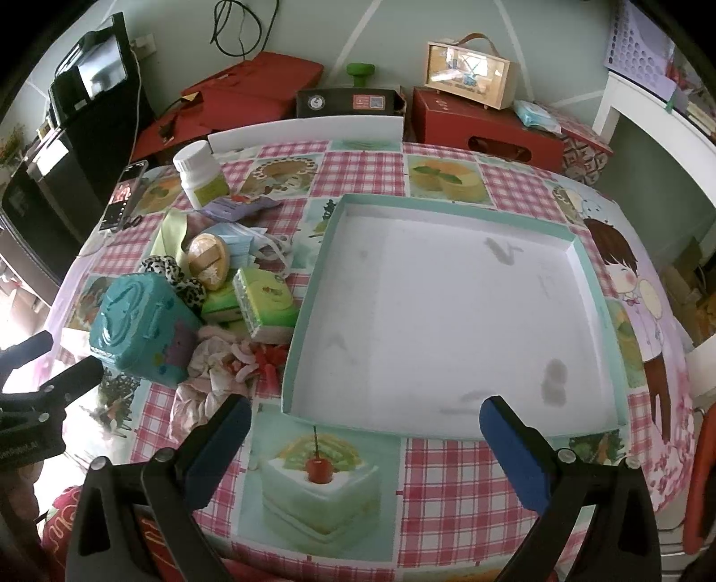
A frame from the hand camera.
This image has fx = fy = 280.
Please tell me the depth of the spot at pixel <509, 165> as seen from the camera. 0.371 metres
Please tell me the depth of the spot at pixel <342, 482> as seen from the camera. 0.168 metres
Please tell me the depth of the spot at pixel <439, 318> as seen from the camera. 0.229 metres
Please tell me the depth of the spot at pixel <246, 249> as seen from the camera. 0.224 metres
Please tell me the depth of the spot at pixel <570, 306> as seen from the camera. 0.231 metres
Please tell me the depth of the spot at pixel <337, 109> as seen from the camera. 0.391 metres
